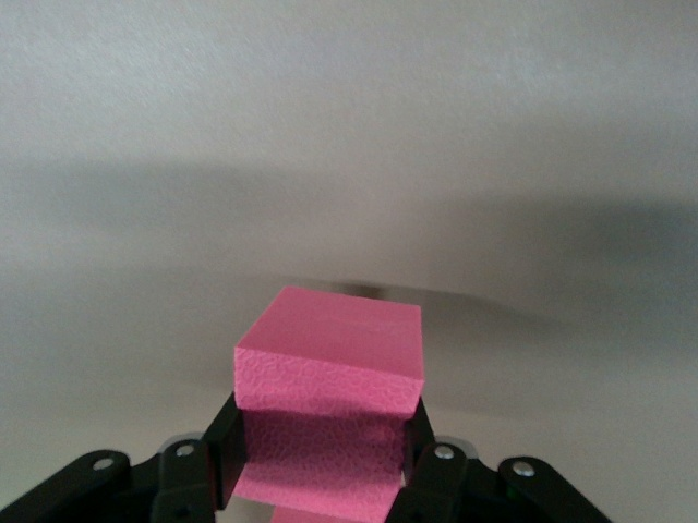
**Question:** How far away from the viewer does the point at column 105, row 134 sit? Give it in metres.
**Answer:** Approx. 0.21 metres

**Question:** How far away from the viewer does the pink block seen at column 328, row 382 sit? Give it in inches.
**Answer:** Approx. 5 inches

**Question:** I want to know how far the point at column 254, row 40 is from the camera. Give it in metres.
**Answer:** Approx. 0.19 metres

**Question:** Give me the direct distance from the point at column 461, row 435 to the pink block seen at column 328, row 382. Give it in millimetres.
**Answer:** Approx. 148 millimetres

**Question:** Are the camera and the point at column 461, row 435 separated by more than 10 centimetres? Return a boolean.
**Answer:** True

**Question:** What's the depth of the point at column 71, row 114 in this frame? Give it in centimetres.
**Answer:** Approx. 21 centimetres

